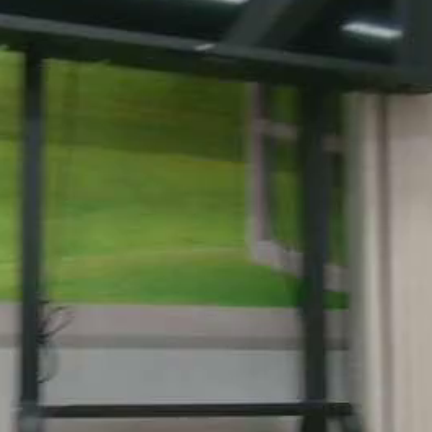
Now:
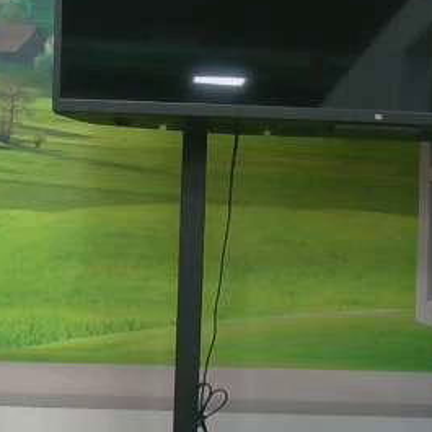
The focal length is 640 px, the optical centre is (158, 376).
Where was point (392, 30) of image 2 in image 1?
out of view
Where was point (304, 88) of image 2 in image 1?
[133, 16]
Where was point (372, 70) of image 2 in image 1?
[195, 6]
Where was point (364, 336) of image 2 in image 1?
[201, 273]
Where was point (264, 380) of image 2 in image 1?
[108, 316]
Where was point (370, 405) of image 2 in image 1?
[210, 338]
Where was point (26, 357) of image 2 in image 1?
out of view
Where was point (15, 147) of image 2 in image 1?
out of view
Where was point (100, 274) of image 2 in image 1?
out of view
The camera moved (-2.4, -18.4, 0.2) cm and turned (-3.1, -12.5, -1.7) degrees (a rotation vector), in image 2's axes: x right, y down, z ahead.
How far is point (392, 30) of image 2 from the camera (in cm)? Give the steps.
In image 1: out of view, so can't triangulate
Depth ≈ 92.1 cm
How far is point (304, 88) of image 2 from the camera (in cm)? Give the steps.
In image 1: (133, 16)
Lens distortion: too large to triangulate
Depth ≈ 92.5 cm
